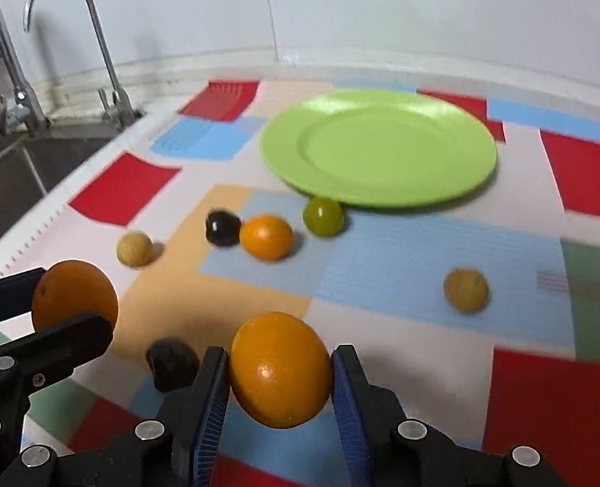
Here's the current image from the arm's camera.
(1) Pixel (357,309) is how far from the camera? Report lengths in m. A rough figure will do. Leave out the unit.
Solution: 0.22
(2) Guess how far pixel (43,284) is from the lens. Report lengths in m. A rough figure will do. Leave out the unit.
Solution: 0.12
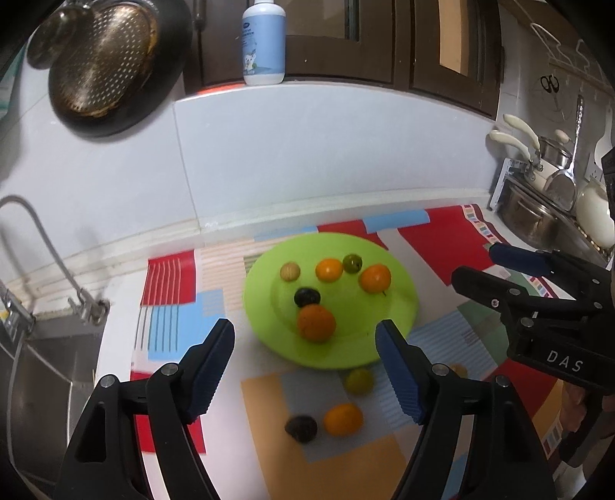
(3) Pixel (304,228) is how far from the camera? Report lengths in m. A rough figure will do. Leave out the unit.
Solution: 0.38
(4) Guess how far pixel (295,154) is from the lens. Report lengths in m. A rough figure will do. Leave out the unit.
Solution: 0.32
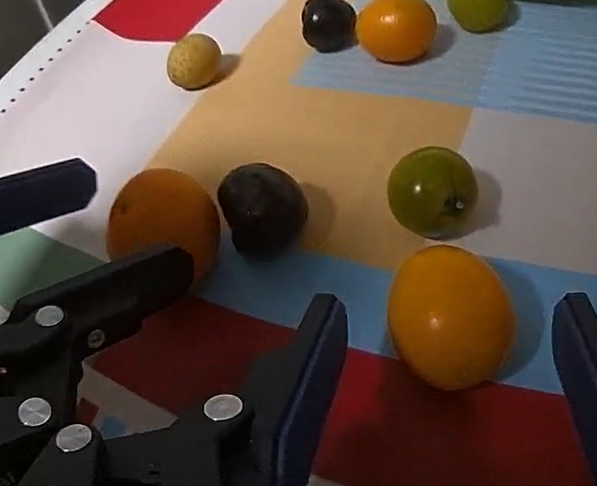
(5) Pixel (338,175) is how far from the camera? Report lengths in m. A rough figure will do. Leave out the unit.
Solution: 0.19
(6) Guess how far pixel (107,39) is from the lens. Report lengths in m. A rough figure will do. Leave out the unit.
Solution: 0.30
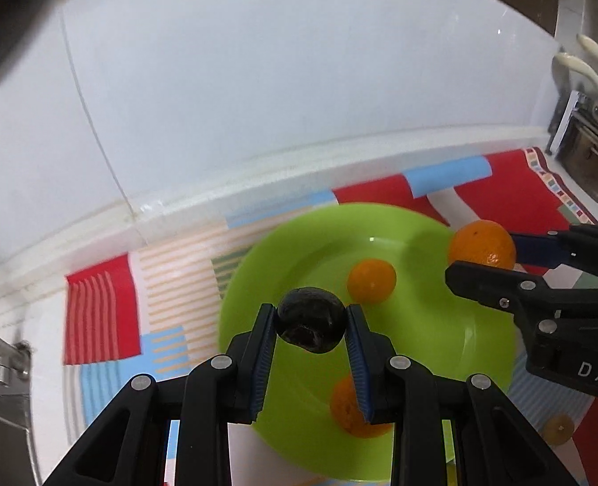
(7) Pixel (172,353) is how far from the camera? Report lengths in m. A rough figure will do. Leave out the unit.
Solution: 0.18
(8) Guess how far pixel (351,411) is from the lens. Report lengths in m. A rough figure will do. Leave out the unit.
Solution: 0.12
